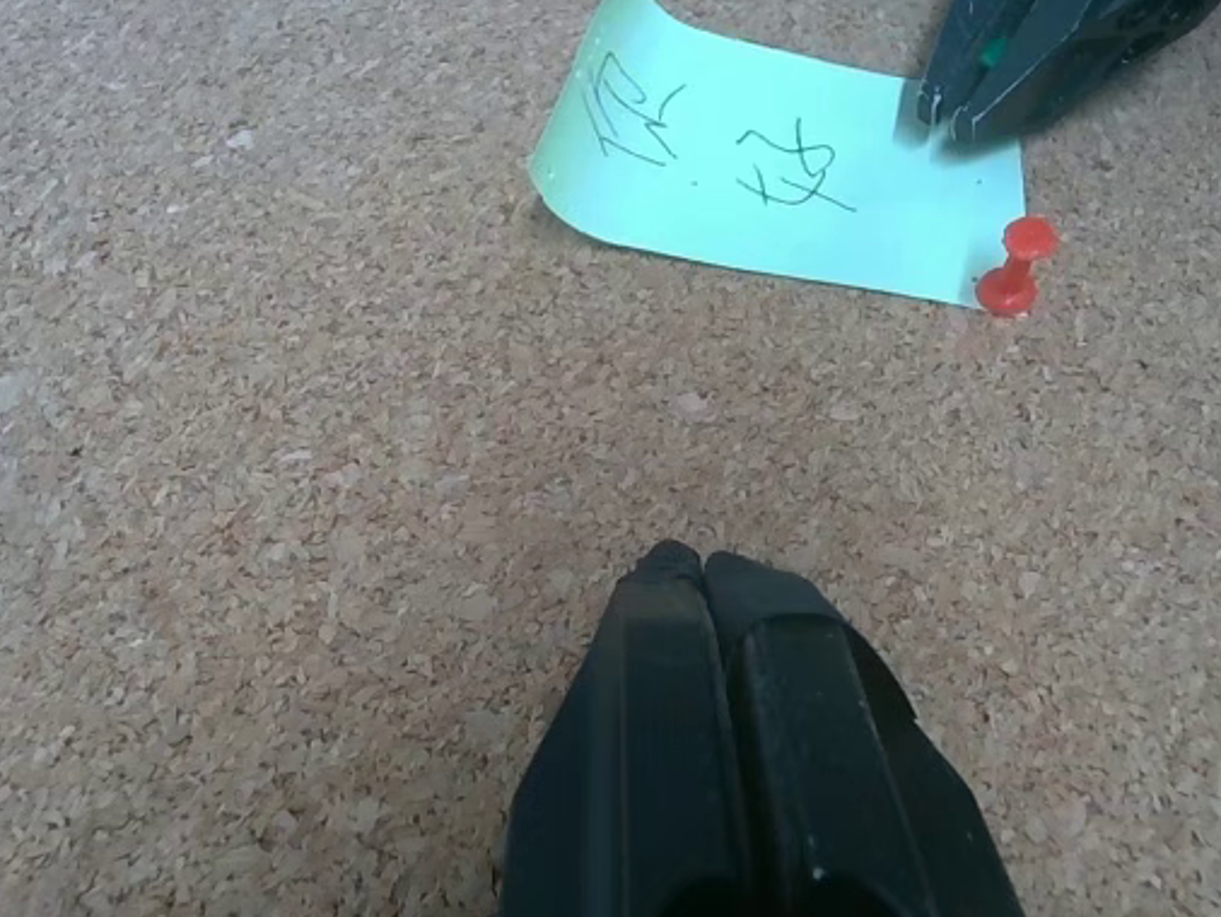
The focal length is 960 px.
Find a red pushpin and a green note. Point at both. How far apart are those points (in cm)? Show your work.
Red pushpin: at (1009, 290), depth ≈ 12.9 cm
Green note: at (698, 145), depth ≈ 14.8 cm
Gap across the image ≈ 4.9 cm
Depth gap = 14.8 - 12.9 = 1.9 cm
Total distance = √(gap across the image² + depth gap²) = √(4.9² + 1.9²) = 5.3 cm
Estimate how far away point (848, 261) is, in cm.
13.6
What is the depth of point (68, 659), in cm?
10.2
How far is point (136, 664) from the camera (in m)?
0.10
